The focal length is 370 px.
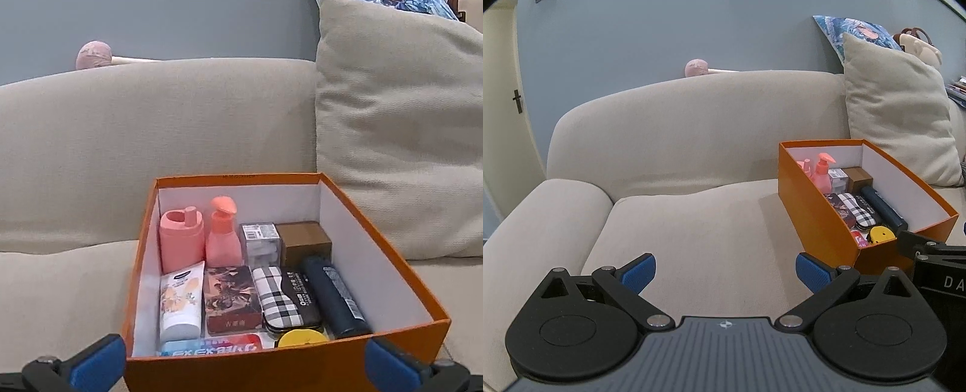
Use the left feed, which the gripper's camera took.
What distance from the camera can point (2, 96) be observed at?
0.577m

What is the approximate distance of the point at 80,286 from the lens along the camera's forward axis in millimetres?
439

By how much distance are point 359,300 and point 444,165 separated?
0.869ft

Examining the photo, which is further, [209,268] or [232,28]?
[232,28]

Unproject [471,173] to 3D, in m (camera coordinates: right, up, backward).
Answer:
(0.330, 0.043, -0.466)

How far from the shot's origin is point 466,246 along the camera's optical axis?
0.450 m

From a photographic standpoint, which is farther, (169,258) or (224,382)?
(169,258)

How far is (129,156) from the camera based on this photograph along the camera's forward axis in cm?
57.3

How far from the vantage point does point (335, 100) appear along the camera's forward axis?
0.502 m

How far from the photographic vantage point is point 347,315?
1.079 ft

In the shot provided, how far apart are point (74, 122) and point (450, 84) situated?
1.917ft

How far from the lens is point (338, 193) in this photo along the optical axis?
1.347ft

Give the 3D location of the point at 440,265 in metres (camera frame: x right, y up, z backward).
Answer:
(0.279, -0.090, -0.464)

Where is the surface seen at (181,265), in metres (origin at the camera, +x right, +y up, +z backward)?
(-0.071, -0.080, -0.429)

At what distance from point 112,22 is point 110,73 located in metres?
0.199

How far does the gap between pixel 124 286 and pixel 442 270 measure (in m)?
0.424

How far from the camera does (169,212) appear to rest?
0.446m

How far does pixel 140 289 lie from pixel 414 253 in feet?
1.238

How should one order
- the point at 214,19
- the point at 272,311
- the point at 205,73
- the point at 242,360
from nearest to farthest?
the point at 242,360 → the point at 272,311 → the point at 205,73 → the point at 214,19

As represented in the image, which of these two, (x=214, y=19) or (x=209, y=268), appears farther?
(x=214, y=19)

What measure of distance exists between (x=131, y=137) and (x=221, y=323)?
34.6cm

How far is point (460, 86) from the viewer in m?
0.464

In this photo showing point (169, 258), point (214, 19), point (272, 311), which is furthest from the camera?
point (214, 19)
